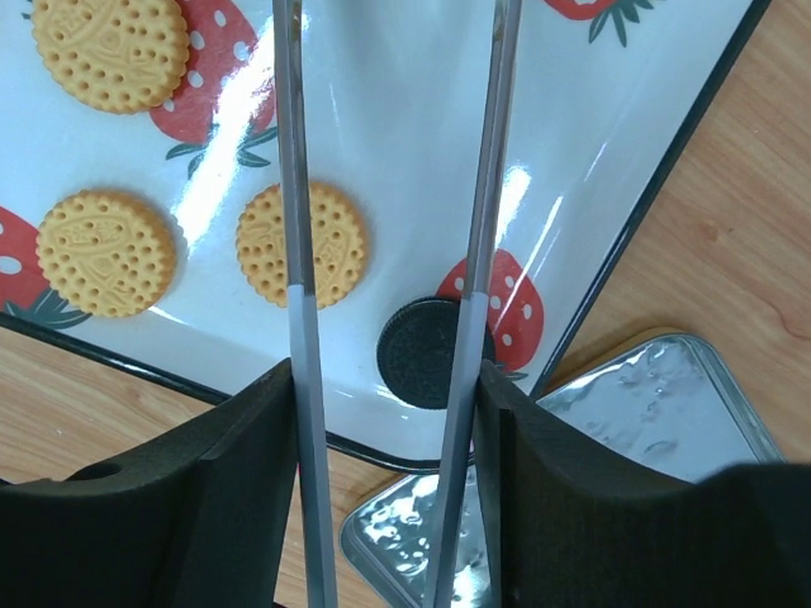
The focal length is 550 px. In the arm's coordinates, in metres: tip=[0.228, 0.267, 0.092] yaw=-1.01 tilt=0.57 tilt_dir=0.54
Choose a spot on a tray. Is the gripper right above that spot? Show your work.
Tray: pixel (625, 60)
Where the gripper would land: (393, 300)
Offset right in the picture ~ 0.080 m
Offset up in the picture ~ 0.087 m
Picture right, in the arm's axes = (cos(yaw), sin(yaw)) = (cos(-1.01), sin(-1.01)) = (0.532, -0.847)
Picture up, in the arm's axes = (-sin(yaw), cos(yaw)) = (0.847, 0.532)
Move = offset right * picture right + offset up * picture up = 0.080 * (0.532, -0.847) + 0.087 * (0.847, 0.532) = (0.116, -0.021) m
Target = tip + move = (0.228, 0.267) + (0.116, -0.021) = (0.344, 0.246) m
Distance to move = sqrt(0.116**2 + (-0.021)**2) = 0.118 m
Lined up (within 0.02 m)? 0.118 >= 0.02, so no
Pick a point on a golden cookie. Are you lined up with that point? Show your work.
Golden cookie: pixel (107, 247)
Where the gripper would land: (393, 300)
Offset right in the picture ~ -0.105 m
Offset up in the picture ~ 0.023 m
Picture right, in the arm's axes = (cos(yaw), sin(yaw)) = (cos(-1.01), sin(-1.01)) = (0.532, -0.847)
Picture up, in the arm's axes = (-sin(yaw), cos(yaw)) = (0.847, 0.532)
Move = offset right * picture right + offset up * picture up = -0.105 * (0.532, -0.847) + 0.023 * (0.847, 0.532) = (-0.036, 0.101) m
Target = tip + move = (0.228, 0.267) + (-0.036, 0.101) = (0.192, 0.368) m
Distance to move = sqrt((-0.036)**2 + 0.101**2) = 0.107 m
Lined up (within 0.02 m)? 0.107 >= 0.02, so no
